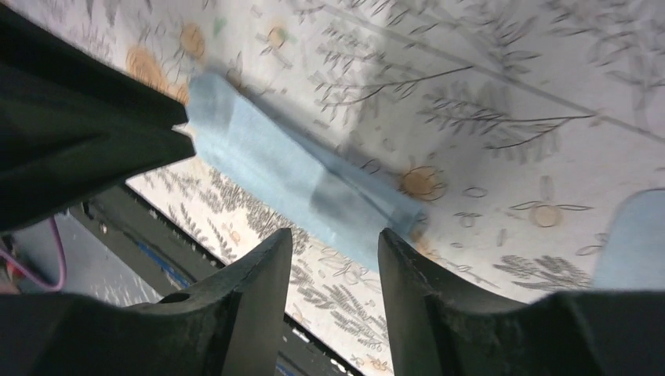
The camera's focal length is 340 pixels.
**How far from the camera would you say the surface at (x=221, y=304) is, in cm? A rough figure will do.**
7 cm, roughly.

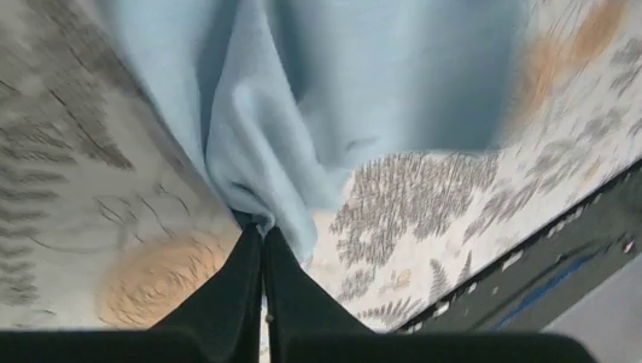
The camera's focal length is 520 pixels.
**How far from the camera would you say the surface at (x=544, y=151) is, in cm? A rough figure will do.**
24 cm, roughly.

